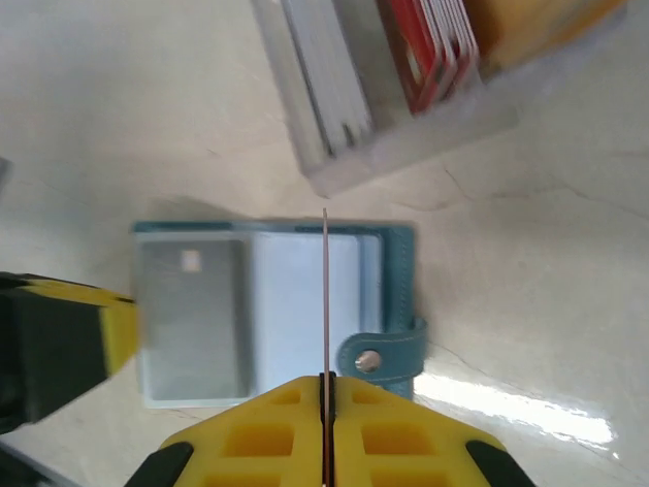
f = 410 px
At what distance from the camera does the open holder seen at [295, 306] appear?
It's roughly 0.200 m from the lens.
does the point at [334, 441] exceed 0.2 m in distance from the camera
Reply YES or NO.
NO
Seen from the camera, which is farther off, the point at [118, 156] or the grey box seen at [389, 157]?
The point at [118, 156] is farther.
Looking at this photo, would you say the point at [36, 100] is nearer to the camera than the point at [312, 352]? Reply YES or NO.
NO
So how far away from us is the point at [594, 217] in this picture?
That's 0.151 m.
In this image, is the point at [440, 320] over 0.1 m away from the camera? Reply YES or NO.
YES
